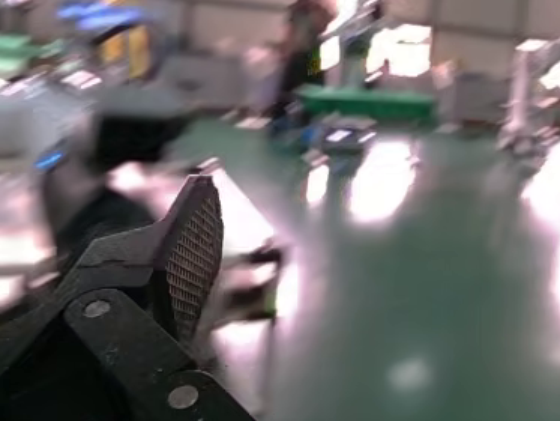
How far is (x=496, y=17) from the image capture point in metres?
10.087

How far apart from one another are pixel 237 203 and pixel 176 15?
762.4 centimetres

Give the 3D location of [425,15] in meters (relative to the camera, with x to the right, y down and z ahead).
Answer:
(2.248, -3.009, 9.742)

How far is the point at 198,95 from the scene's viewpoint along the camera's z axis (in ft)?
27.303

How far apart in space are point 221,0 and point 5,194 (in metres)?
7.783

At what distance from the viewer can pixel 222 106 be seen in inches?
331.92

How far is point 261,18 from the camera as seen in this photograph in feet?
29.627

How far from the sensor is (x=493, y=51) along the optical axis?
1020.2 cm

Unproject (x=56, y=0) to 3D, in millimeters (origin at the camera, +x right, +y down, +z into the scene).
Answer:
(-2668, -2552, 8253)

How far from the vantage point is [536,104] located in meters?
7.898

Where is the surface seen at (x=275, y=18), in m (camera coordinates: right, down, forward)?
(-0.048, -2.674, 9.085)

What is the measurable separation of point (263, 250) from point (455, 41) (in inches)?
376.45

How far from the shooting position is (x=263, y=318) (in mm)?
1270

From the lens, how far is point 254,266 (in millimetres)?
1257

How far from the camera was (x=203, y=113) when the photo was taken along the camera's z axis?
832.4cm
